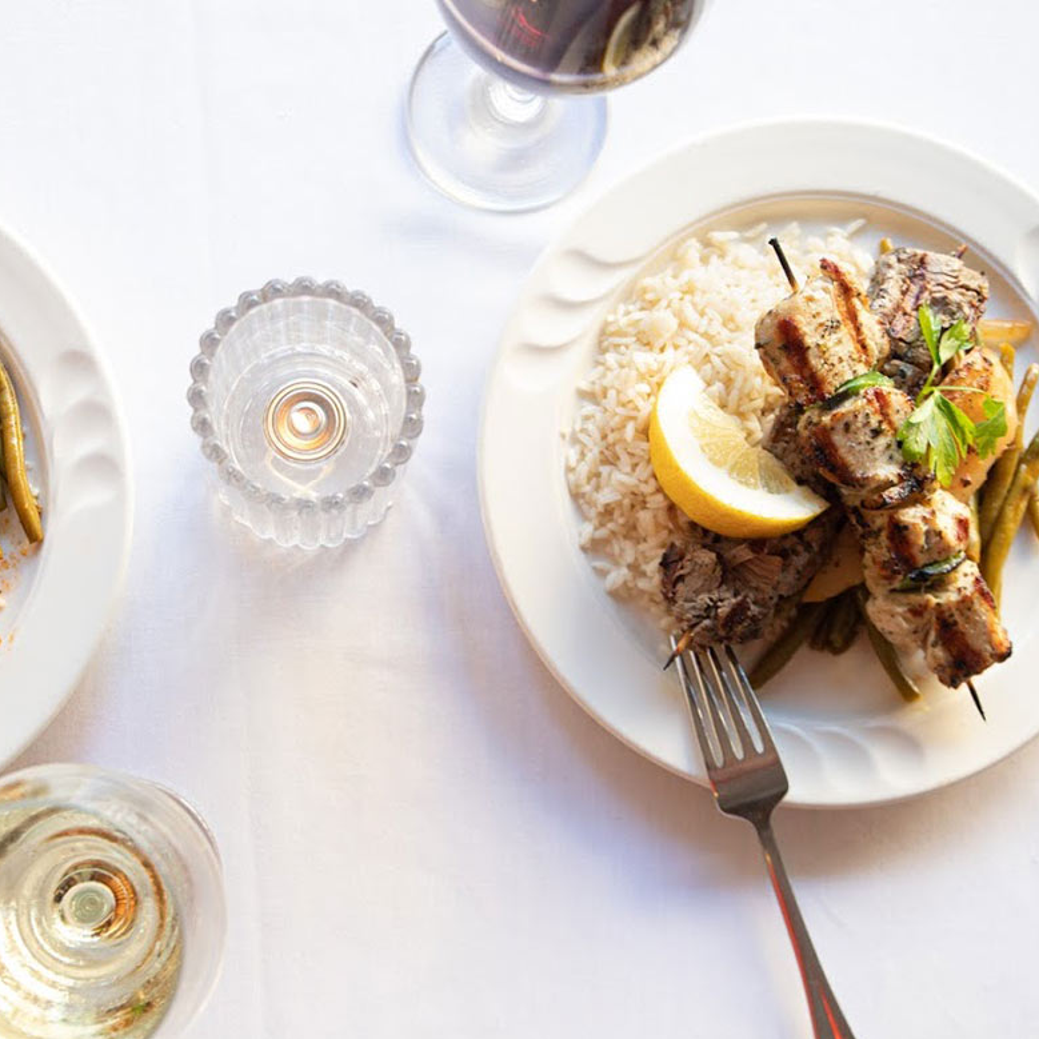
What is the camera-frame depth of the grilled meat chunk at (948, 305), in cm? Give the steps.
Edge pixels: (912, 248), (912, 395)
Actual span parallel to the image plane ≈ 5.4 cm
Span in the image = 395 - 248 = 147 px
Focal length ≈ 1500 px
Distance from the camera = focal length * actual span / span in the image = 1500 * 5.4 / 147 = 55.1 cm
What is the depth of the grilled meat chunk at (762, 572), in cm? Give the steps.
Edge pixels: (659, 565), (836, 535)
Actual span parallel to the image plane ≈ 6.5 cm
Span in the image = sqrt((836 - 659)^2 + (565 - 535)^2) = 180 px
Distance from the camera = focal length * actual span / span in the image = 1500 * 6.5 / 180 = 54.2 cm
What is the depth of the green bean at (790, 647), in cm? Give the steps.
Edge pixels: (826, 600), (752, 689)
Actual span parallel to the image plane ≈ 4.3 cm
Span in the image = sqrt((826 - 752)^2 + (689 - 600)^2) = 116 px
Distance from the camera = focal length * actual span / span in the image = 1500 * 4.3 / 116 = 55.6 cm
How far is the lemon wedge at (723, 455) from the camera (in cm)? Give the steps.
Edge pixels: (660, 386), (804, 527)
Actual span parallel to the image plane ≈ 7.2 cm
Span in the image = sqrt((804 - 660)^2 + (527 - 386)^2) = 202 px
Distance from the camera = focal length * actual span / span in the image = 1500 * 7.2 / 202 = 53.5 cm
